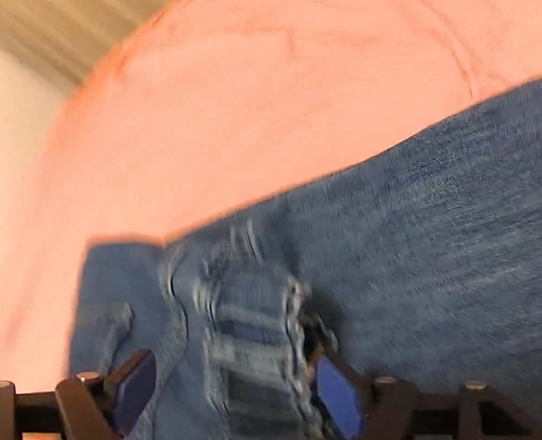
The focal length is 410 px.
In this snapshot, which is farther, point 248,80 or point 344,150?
point 248,80

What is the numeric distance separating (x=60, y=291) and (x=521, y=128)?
0.50 m

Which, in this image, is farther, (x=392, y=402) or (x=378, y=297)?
(x=378, y=297)

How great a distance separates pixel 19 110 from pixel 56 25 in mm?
390

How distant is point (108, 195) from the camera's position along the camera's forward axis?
1.622 feet

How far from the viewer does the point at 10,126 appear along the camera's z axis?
1.36 meters

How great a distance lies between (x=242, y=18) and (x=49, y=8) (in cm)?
127.2

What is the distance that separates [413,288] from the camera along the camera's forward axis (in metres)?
0.20

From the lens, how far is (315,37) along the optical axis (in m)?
0.38

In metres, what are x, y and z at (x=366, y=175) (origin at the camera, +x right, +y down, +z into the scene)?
(0.061, -0.029, 0.253)

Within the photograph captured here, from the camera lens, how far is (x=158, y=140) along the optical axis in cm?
47.6

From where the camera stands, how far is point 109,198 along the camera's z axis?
487 mm

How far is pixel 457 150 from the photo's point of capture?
0.22 metres

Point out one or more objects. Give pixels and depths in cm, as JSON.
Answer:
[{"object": "bed sheet", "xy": [352, 31], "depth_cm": 34.5}, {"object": "jeans", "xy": [487, 233], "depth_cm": 19.0}]

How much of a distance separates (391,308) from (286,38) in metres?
0.32

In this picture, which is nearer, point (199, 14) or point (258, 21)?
point (258, 21)

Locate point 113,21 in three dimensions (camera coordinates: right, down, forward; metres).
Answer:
(-0.592, -0.791, 1.356)

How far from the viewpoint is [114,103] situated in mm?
686
